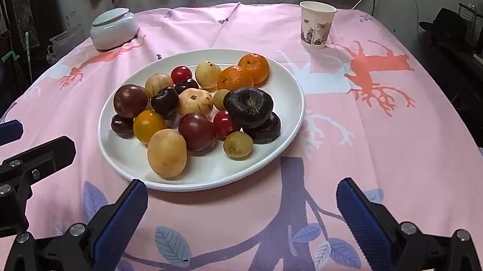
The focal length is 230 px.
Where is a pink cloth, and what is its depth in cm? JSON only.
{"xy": [251, 264], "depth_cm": 15.5}
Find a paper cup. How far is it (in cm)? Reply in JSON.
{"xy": [317, 15], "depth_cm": 37.1}
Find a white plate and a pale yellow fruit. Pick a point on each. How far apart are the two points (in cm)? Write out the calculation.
White plate: at (212, 169), depth ≈ 22.1 cm
Pale yellow fruit: at (167, 149), depth ≈ 19.6 cm
Gap across the image ≈ 4.4 cm
Depth gap = 22.1 − 19.6 = 2.5 cm
Distance = √(gap across the image² + depth gap²) = √(4.4² + 2.5²) = 5.1 cm
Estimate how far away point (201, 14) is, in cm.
60.0
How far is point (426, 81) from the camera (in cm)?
31.0
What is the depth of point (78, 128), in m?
0.28
